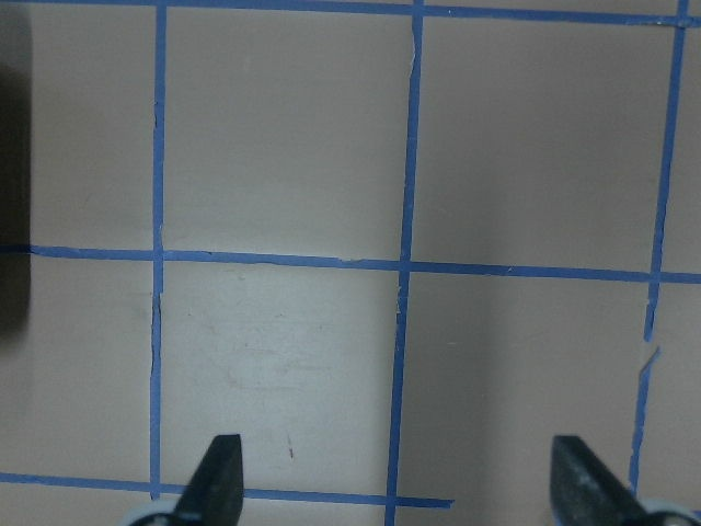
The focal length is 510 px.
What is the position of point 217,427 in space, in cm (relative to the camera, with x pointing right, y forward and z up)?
(-14.2, 51.2, -16.7)

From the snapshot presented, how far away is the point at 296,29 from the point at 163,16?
0.395 ft

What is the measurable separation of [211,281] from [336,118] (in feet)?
0.64

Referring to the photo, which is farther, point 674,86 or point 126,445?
point 126,445

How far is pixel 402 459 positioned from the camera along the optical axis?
1.689 feet

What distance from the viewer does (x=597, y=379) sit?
1.648 ft

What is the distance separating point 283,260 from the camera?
0.49 m

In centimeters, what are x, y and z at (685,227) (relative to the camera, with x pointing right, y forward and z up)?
(30.7, 48.2, 3.2)

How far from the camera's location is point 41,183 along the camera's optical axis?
48.6cm

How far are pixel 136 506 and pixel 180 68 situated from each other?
43.5 cm

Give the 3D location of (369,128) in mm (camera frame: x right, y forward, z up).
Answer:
(9, 474, 123)

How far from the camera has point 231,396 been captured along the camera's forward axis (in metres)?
0.51

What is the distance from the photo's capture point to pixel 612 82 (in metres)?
0.46

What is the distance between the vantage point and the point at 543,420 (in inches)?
20.00

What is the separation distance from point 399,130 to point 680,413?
394 mm

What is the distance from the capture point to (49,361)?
1.668ft

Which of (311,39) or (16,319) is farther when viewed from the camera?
(16,319)

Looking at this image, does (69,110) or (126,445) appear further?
(126,445)

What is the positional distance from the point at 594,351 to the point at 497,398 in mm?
104

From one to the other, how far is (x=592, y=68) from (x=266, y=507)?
52.7 cm

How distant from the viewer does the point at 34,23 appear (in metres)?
0.47
